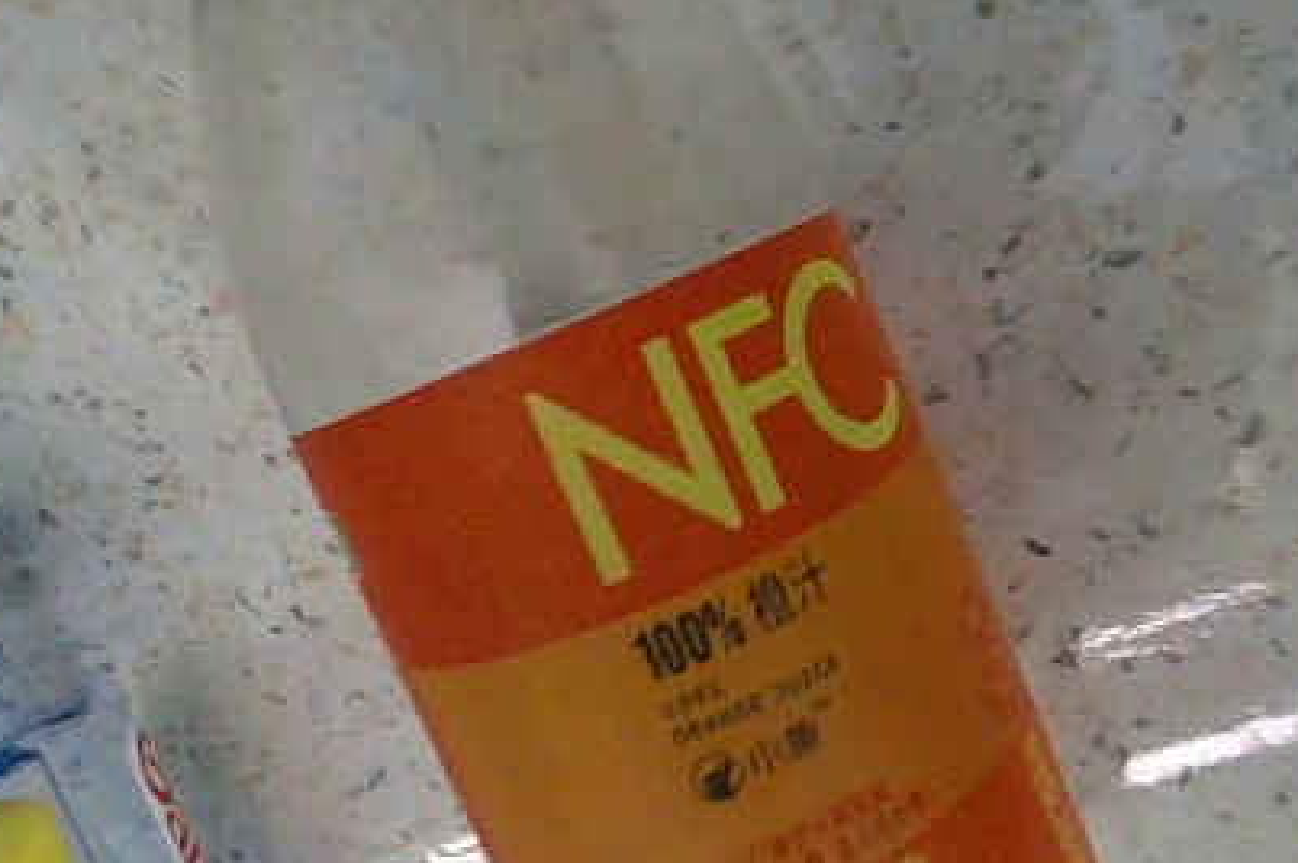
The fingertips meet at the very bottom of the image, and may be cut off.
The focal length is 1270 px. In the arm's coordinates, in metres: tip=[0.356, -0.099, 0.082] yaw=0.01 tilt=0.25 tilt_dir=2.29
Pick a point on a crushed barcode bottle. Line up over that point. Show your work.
Crushed barcode bottle: at (603, 426)
Where the gripper would land: (718, 779)
Gap right in the image ≈ -0.011 m
Gap up in the image ≈ 0.028 m
Image right, in the arm's axes = (cos(yaw), sin(yaw)) = (cos(0.01), sin(0.01)) = (1.000, 0.010)
Image up, in the arm's axes = (-sin(yaw), cos(yaw)) = (-0.010, 1.000)
Move = gap right · image right + gap up · image up = -0.011 · (1.000, 0.010) + 0.028 · (-0.010, 1.000) = (-0.011, 0.028) m
Goal = tip + move = (0.356, -0.099) + (-0.011, 0.028) = (0.345, -0.071) m
Distance to move = √((-0.011)² + 0.028²) = 0.030 m
Already lined up (within 0.02 m)? 0.030 ≥ 0.02, so no
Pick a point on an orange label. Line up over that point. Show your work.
Orange label: at (677, 590)
Where the gripper would land: (718, 779)
Gap right in the image ≈ -0.004 m
Gap up in the image ≈ 0.015 m
Image right, in the arm's axes = (cos(yaw), sin(yaw)) = (cos(0.01), sin(0.01)) = (1.000, 0.010)
Image up, in the arm's axes = (-sin(yaw), cos(yaw)) = (-0.010, 1.000)
Move = gap right · image right + gap up · image up = -0.004 · (1.000, 0.010) + 0.015 · (-0.010, 1.000) = (-0.004, 0.015) m
Goal = tip + move = (0.356, -0.099) + (-0.004, 0.015) = (0.352, -0.084) m
Distance to move = √((-0.004)² + 0.015²) = 0.016 m
Already lined up (within 0.02 m)? 0.016 < 0.02, so yes
